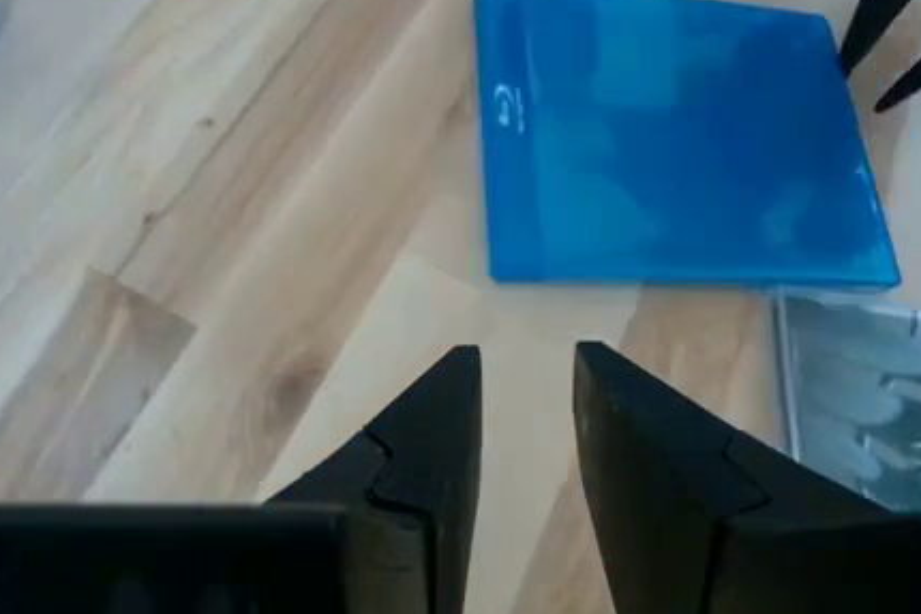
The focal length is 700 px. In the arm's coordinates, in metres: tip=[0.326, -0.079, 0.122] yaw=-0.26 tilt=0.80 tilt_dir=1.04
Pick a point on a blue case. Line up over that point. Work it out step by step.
Blue case: at (675, 163)
Spot straight below the gripper: (395, 473)
Offset right in the picture ≈ 0.106 m
Offset up in the picture ≈ 0.122 m
Picture right, in the arm's axes = (cos(yaw), sin(yaw)) = (cos(-0.26), sin(-0.26)) = (0.966, -0.257)
Picture up, in the arm's axes = (-sin(yaw), cos(yaw)) = (0.257, 0.966)
Move = offset right * picture right + offset up * picture up = 0.106 * (0.966, -0.257) + 0.122 * (0.257, 0.966) = (0.134, 0.091) m
New position = tip + move = (0.326, -0.079) + (0.134, 0.091) = (0.460, 0.012) m
Length of the move = sqrt(0.134^2 + 0.091^2) = 0.162 m
Lined up to begin with (within 0.02 m)? 0.162 >= 0.02, so no
